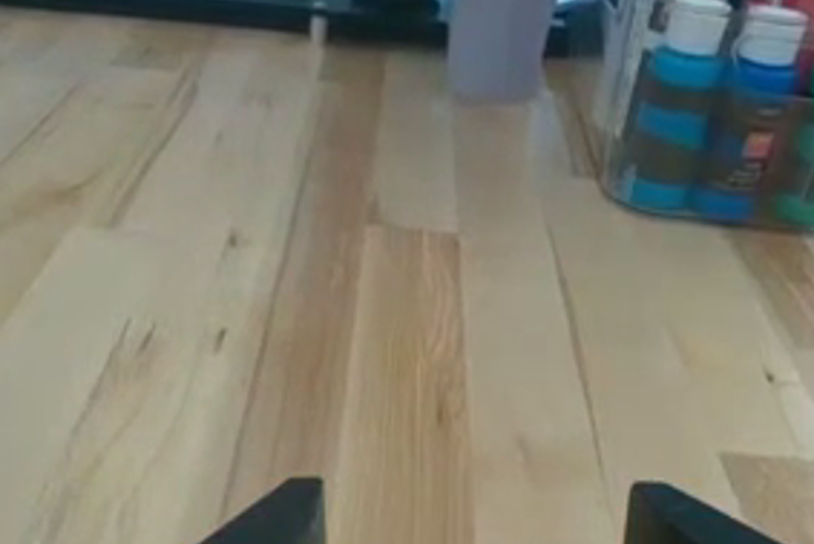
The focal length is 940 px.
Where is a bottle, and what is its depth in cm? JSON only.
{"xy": [760, 84], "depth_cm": 43.8}
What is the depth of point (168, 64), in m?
0.609
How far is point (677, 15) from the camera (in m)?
0.434
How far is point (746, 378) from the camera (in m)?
0.366
